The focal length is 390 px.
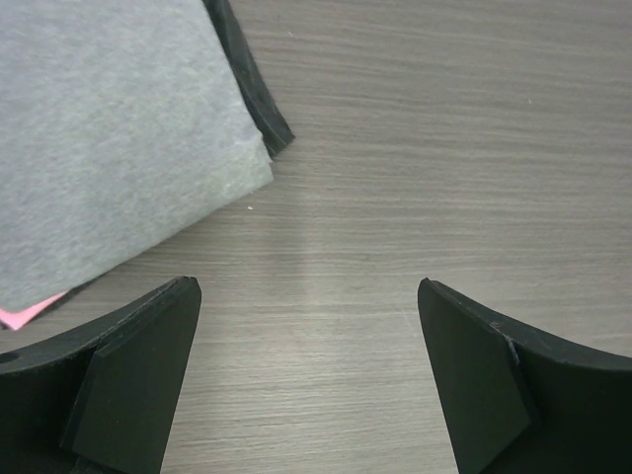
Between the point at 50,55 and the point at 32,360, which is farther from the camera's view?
the point at 50,55

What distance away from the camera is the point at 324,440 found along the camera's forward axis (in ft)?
1.107

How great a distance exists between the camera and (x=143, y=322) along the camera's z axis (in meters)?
0.100

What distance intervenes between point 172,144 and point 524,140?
1.089ft

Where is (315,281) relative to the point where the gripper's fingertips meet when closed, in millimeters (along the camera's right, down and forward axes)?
(2, 20, 194)

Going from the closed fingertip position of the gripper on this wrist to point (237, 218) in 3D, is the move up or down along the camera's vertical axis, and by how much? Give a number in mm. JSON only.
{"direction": "up", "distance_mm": 36}

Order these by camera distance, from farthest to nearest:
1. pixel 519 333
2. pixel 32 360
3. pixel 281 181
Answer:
pixel 281 181
pixel 519 333
pixel 32 360

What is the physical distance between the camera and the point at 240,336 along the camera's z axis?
1.083ft

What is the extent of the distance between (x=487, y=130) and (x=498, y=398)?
349 millimetres

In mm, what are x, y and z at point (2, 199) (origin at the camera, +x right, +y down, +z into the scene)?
(-219, -27, 267)

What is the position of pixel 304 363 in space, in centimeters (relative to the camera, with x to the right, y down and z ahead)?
(-1.1, 10.9, 33.8)

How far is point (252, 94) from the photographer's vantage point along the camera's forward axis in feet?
1.074

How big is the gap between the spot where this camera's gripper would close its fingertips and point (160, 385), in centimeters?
6.1

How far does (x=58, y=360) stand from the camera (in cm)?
6.9

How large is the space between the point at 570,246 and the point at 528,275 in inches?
2.21

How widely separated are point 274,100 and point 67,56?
6.17 inches

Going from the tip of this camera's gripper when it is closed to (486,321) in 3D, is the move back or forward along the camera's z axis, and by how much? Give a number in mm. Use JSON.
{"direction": "back", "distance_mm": 52}

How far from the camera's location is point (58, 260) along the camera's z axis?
0.908 feet

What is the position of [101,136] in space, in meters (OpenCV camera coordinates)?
(-0.154, -0.073, 0.274)

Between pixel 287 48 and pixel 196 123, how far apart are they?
0.124m

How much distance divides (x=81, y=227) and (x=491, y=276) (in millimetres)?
353

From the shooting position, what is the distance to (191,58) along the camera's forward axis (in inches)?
11.49

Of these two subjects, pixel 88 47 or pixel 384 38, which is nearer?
pixel 88 47

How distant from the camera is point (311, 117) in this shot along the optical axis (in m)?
0.350

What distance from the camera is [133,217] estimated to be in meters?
0.283

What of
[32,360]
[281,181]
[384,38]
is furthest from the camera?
[384,38]

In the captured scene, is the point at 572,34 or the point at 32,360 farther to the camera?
the point at 572,34
